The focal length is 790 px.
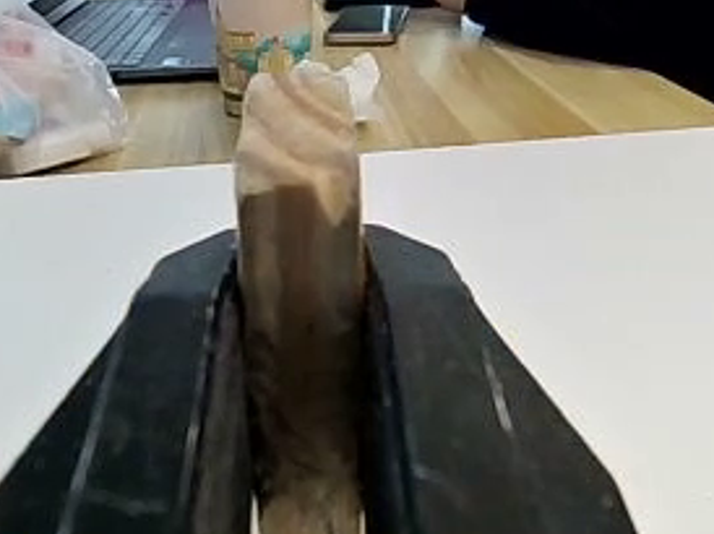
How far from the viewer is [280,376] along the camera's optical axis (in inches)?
3.16

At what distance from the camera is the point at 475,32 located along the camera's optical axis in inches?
26.51

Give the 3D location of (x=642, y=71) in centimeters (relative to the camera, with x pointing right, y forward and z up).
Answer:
(19.4, 55.6, 13.4)

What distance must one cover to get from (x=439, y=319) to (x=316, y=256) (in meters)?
0.01

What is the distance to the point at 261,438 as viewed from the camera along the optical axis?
3.28 inches

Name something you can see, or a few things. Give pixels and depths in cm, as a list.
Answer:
- short pale wooden crossbar (298, 136): 7.6 cm

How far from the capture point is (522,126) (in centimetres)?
45.3

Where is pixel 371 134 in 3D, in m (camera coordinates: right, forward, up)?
(0.008, 0.446, 0.076)

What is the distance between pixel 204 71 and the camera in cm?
55.6

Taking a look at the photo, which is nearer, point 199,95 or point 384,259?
point 384,259

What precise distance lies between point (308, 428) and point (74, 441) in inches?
1.08

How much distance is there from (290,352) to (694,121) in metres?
0.43

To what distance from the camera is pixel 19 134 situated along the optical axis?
0.39 m

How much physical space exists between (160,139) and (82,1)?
40.6cm

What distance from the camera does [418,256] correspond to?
83 millimetres

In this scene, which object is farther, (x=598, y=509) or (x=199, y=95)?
(x=199, y=95)

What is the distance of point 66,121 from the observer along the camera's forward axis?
413 mm
